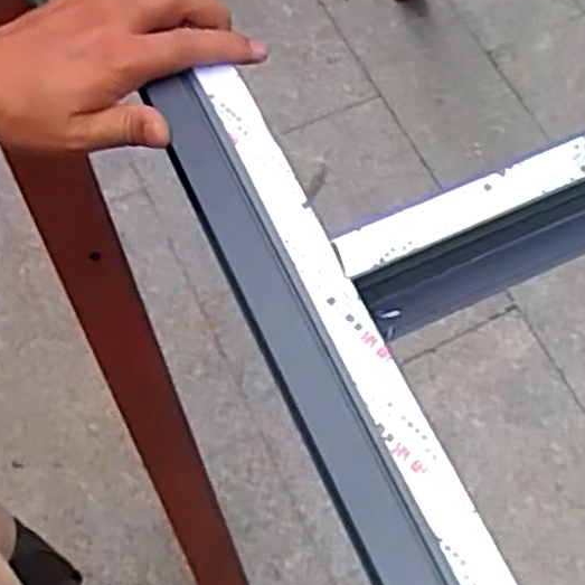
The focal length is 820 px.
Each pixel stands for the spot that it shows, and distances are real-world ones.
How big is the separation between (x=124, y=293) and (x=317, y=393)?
597mm

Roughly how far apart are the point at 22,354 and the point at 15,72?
1.271 metres

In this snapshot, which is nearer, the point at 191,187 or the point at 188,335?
the point at 191,187

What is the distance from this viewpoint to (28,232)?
177.2 centimetres

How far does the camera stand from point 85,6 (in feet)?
1.655

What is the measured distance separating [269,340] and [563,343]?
4.571 feet

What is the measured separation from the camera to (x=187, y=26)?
514 mm

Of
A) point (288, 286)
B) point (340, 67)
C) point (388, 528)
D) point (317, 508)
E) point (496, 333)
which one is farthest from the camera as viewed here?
point (340, 67)

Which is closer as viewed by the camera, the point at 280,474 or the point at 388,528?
the point at 388,528

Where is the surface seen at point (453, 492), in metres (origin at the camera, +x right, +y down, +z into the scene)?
(0.080, 0.099, 0.413)

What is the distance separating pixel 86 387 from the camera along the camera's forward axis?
1640 millimetres

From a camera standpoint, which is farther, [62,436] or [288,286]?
[62,436]

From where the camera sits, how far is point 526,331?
1721 millimetres

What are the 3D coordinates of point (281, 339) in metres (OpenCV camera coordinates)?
(-0.006, 0.025, 0.446)

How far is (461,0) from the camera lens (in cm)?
198.6

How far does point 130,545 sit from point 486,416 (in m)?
0.728

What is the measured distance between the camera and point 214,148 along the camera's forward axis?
1.576 ft

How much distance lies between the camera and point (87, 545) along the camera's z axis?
5.036ft

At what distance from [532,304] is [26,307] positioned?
3.489 feet

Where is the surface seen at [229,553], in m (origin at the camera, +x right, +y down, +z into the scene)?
(-0.103, 0.427, 1.371)

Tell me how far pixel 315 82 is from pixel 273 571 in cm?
112.7

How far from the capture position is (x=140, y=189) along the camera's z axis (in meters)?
1.830

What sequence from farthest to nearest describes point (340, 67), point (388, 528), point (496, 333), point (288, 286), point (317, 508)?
point (340, 67)
point (496, 333)
point (317, 508)
point (288, 286)
point (388, 528)
